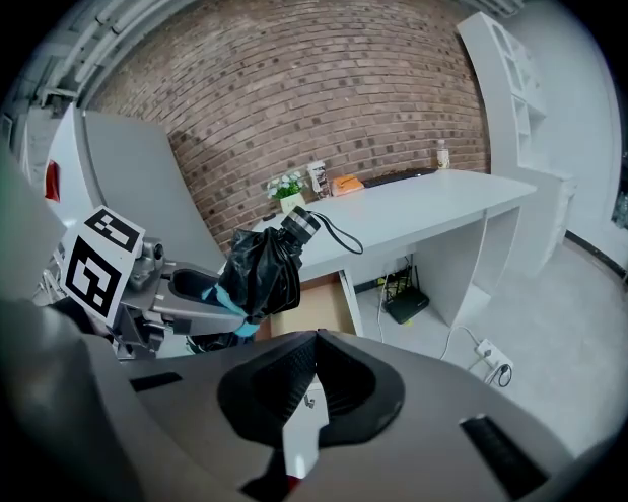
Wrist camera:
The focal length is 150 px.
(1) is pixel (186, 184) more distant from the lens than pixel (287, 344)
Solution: Yes
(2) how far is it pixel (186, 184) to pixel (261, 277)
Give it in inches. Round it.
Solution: 38 inches
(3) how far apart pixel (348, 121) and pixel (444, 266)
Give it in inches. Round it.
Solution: 34 inches
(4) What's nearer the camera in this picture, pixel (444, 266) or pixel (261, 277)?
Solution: Pixel (261, 277)
